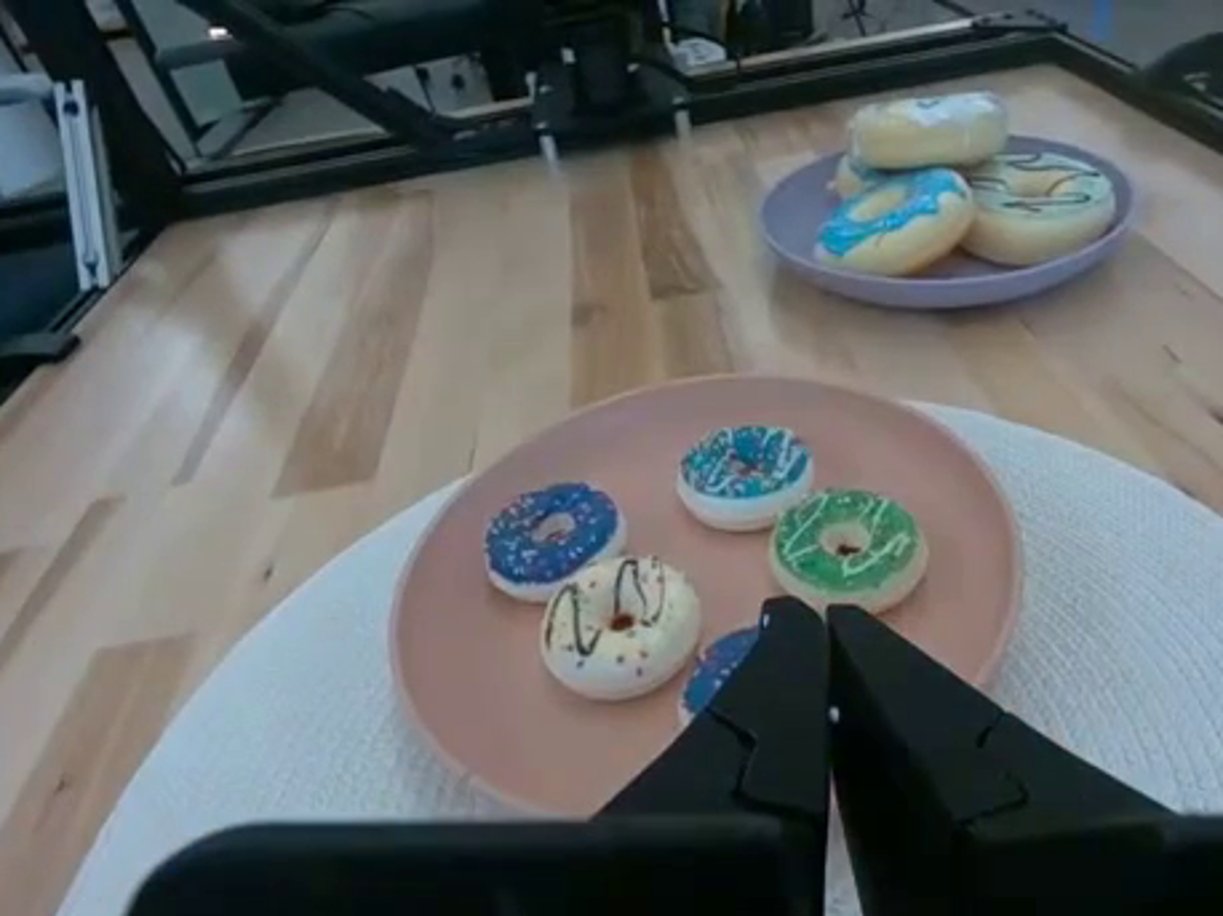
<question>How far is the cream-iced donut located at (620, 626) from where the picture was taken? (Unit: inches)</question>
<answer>approx. 10.4 inches</answer>
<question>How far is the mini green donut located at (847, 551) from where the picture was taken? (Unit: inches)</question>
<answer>approx. 10.9 inches</answer>
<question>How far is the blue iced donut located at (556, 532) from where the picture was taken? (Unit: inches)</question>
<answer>approx. 11.8 inches</answer>
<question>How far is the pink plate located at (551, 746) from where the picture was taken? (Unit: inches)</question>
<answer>approx. 9.6 inches</answer>
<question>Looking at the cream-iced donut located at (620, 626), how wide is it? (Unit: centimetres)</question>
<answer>approx. 4.8 centimetres</answer>
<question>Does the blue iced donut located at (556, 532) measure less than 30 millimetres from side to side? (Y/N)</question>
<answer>N</answer>
